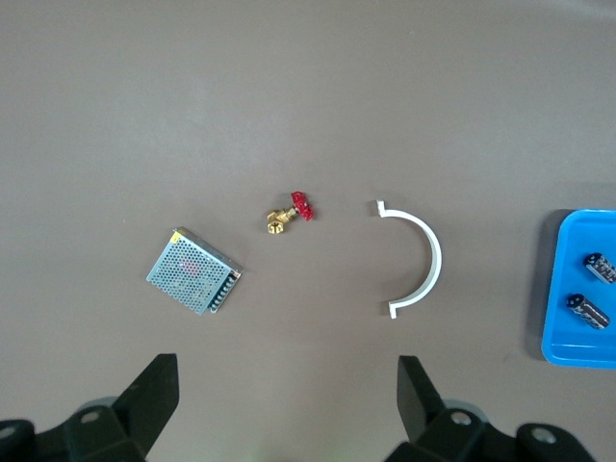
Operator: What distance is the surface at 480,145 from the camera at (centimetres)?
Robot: Close to 59.6 centimetres.
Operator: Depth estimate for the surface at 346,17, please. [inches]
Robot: It's about 22.5 inches away.
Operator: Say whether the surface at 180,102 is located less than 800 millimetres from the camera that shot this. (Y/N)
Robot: Y
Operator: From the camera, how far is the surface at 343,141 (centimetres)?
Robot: Depth: 60.3 centimetres.
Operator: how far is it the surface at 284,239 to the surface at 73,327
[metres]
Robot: Just about 0.422 metres.
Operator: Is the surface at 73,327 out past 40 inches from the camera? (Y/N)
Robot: N
